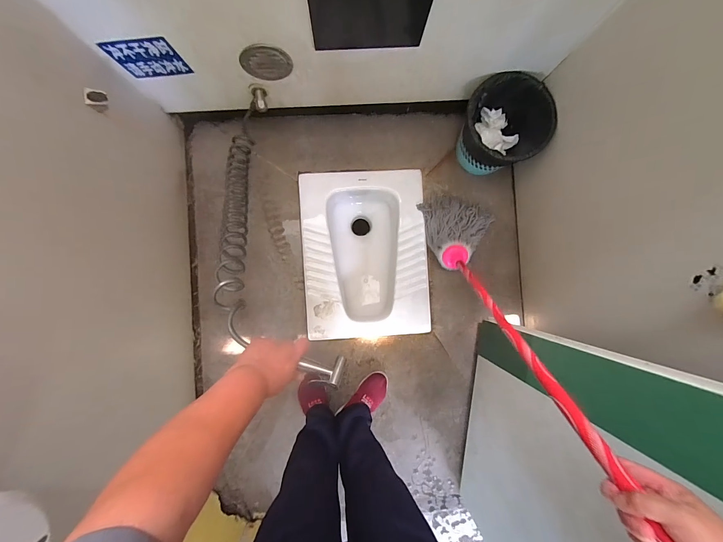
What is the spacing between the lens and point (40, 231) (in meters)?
0.523

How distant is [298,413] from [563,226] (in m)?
1.012

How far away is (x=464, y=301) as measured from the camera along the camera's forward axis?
1.057 m

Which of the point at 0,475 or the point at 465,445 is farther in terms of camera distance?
the point at 465,445

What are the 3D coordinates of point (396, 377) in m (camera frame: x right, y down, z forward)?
(0.119, 0.362, 1.048)

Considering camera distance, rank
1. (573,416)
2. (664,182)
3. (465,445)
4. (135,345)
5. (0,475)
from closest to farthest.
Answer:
(573,416), (0,475), (664,182), (135,345), (465,445)

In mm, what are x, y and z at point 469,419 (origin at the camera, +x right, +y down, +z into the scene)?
(355, 488, 1013)

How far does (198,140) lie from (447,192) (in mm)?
850

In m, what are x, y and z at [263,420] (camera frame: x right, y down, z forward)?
(-0.322, 0.491, 1.010)

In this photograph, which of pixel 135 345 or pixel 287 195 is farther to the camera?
pixel 287 195

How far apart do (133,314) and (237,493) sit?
2.235 ft

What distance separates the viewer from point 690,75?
526mm

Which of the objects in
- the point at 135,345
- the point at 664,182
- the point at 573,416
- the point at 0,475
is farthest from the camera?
the point at 135,345

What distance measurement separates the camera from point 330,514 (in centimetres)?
59.7

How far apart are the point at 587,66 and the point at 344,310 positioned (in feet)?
3.012

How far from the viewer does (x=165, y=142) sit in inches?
34.52

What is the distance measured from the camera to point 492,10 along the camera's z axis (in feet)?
2.224

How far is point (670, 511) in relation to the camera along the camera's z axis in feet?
0.922

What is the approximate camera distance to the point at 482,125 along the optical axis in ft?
3.265

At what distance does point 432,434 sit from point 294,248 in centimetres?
78.4

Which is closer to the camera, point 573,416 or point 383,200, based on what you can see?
point 573,416

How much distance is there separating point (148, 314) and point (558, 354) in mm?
947

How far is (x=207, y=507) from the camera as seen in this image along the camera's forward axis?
901 mm
